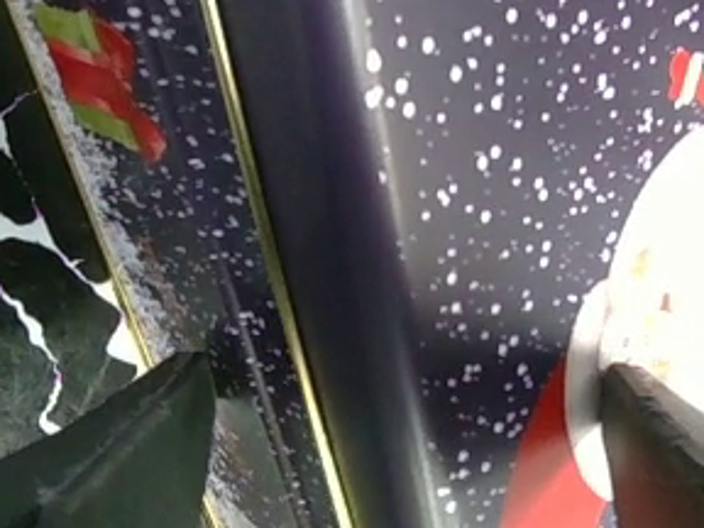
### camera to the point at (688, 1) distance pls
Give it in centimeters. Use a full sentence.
The z-distance from the camera to the point at (688, 1) is 13.1 cm.

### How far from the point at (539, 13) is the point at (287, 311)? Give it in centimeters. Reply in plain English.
Straight-line distance, the point at (287, 311) to the point at (539, 13): 4.6 cm.

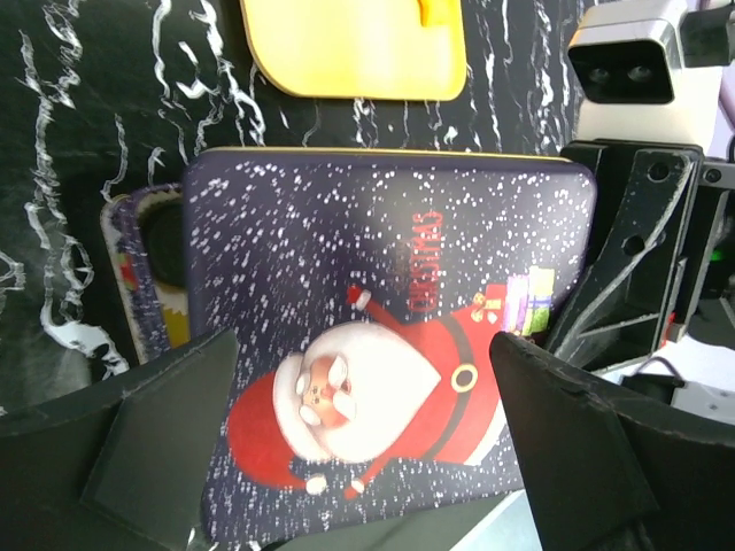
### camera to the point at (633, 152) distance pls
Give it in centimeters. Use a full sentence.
The z-distance from the camera to the point at (633, 152) is 20.6 cm.

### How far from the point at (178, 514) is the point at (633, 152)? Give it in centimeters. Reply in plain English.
Straight-line distance, the point at (633, 152) to the point at (178, 514): 22.7 cm.

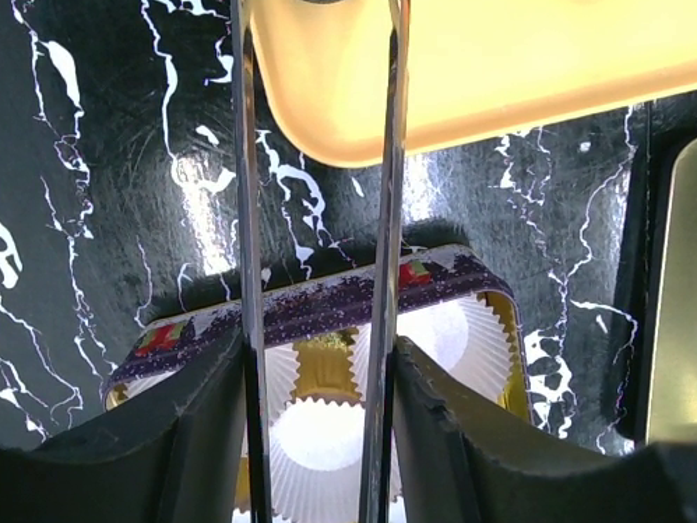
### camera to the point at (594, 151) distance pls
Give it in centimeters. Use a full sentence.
The z-distance from the camera to the point at (594, 151) is 24.7 cm.

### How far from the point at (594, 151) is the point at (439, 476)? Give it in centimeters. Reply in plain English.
Straight-line distance, the point at (439, 476) to the point at (594, 151): 20.3 cm.

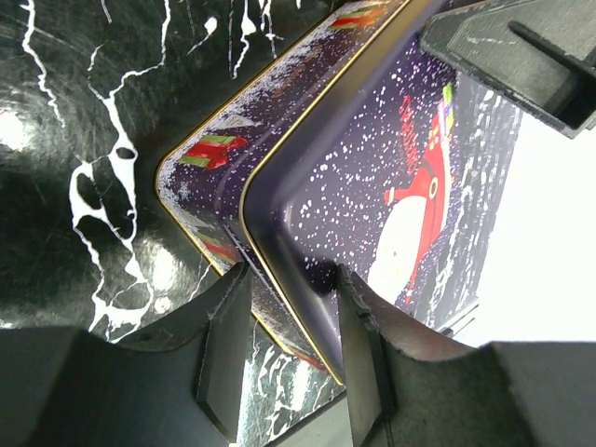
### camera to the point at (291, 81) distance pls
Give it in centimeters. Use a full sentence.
The z-distance from the camera to the point at (291, 81) is 15.5 cm.

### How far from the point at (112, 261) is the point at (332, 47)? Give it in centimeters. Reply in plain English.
Straight-line distance, the point at (332, 47) to the point at (112, 261): 13.2 cm.

